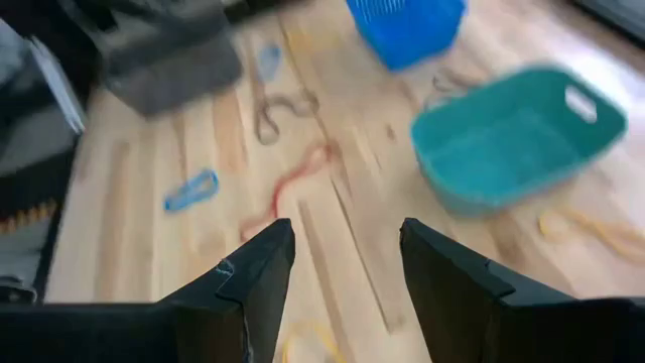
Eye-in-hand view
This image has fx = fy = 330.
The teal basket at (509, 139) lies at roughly 32.8 centimetres from the camera.
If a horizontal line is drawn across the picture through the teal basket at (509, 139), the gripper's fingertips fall below it.
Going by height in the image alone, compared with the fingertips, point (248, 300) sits lower.
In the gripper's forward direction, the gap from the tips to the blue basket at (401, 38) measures 31.7 centimetres.
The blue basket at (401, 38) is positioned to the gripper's right.
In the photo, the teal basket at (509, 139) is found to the right of the gripper.
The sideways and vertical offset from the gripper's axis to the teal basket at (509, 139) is 17.9 centimetres right and 2.2 centimetres down.
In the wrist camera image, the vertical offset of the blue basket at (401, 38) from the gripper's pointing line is 7.6 centimetres up.
